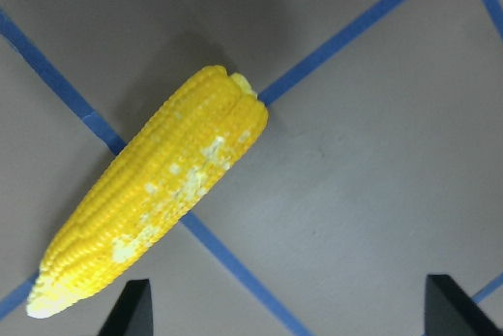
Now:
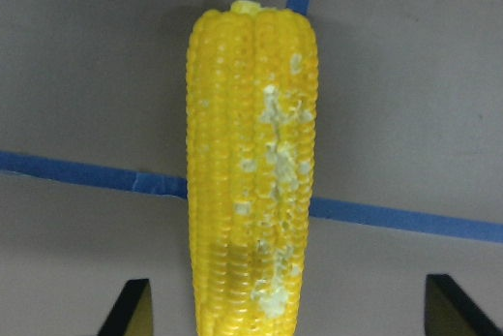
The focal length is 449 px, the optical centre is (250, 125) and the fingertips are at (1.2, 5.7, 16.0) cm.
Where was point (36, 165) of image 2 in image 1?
[34, 55]
